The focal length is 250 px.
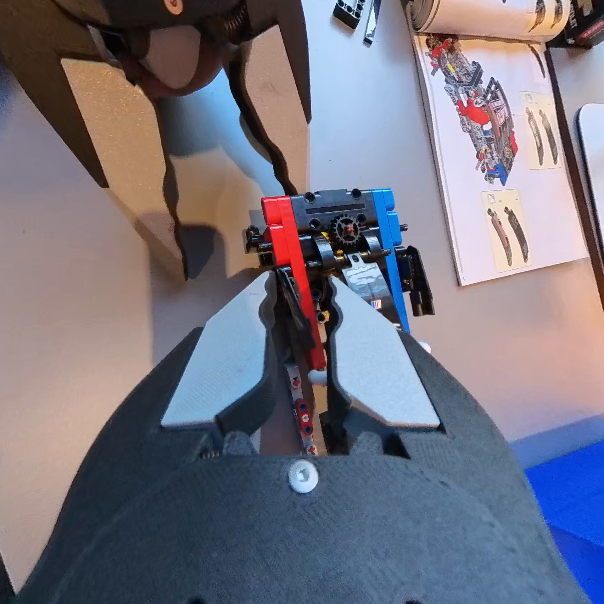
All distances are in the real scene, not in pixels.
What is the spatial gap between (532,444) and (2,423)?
1.422 feet

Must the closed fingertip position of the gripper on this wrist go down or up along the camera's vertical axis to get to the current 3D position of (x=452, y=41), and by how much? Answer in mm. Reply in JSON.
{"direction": "up", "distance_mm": 247}

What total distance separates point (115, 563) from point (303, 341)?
10.5 cm

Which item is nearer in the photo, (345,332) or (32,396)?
(345,332)

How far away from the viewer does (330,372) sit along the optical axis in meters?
0.079

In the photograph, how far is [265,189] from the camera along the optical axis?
0.629 feet

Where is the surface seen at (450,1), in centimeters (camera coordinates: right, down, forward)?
(12.7, -25.9, 21.8)

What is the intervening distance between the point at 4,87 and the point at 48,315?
0.438 ft

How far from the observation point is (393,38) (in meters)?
0.236

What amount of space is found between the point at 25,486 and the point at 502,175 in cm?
45.4

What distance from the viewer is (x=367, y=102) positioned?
223 millimetres

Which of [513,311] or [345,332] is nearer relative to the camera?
[345,332]

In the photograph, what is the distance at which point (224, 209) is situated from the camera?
0.182m

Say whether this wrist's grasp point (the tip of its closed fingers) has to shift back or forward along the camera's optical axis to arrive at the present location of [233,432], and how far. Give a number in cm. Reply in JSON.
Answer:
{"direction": "back", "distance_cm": 9.3}

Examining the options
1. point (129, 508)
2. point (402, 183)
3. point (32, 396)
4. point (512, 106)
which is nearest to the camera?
point (129, 508)

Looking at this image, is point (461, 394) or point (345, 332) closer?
point (461, 394)

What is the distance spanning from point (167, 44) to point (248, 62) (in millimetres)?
32

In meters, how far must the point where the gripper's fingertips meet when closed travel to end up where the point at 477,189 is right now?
0.228

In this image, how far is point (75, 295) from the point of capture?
0.499 ft

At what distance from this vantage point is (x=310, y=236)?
149mm

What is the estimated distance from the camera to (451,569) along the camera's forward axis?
0.128 feet

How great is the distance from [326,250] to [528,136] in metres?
0.314

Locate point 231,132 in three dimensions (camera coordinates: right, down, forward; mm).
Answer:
(-52, -124, 186)

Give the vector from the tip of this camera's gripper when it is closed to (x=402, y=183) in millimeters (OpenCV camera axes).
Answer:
(92, -94, 79)

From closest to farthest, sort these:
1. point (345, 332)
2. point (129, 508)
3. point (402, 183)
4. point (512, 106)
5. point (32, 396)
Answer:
1. point (129, 508)
2. point (345, 332)
3. point (32, 396)
4. point (402, 183)
5. point (512, 106)

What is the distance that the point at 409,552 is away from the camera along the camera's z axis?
0.041m

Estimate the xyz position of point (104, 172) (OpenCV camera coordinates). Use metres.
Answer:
(-0.081, -0.053, 0.104)
